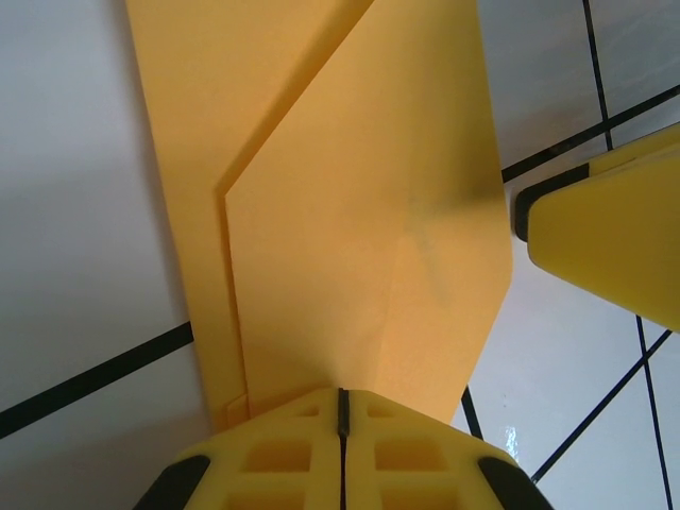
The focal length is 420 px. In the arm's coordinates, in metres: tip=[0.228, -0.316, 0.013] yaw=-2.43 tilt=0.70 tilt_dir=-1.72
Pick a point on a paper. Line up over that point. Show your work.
Paper: at (351, 213)
Going straight down, the gripper lands at: (336, 405)
Error right in the picture ≈ 0.003 m
Error up in the picture ≈ 0.045 m
Picture right, in the arm's axes = (cos(yaw), sin(yaw)) = (cos(-2.43), sin(-2.43)) = (-0.757, -0.653)
Picture up, in the arm's axes = (-sin(yaw), cos(yaw)) = (0.653, -0.757)
Move = error right * picture right + error up * picture up = 0.003 * (-0.757, -0.653) + 0.045 * (0.653, -0.757) = (0.027, -0.036) m
Target = tip + move = (0.228, -0.316) + (0.027, -0.036) = (0.255, -0.352) m
Distance to move = sqrt(0.027^2 + (-0.036)^2) = 0.045 m
Already lined up (within 0.02 m)? 0.045 >= 0.02, so no
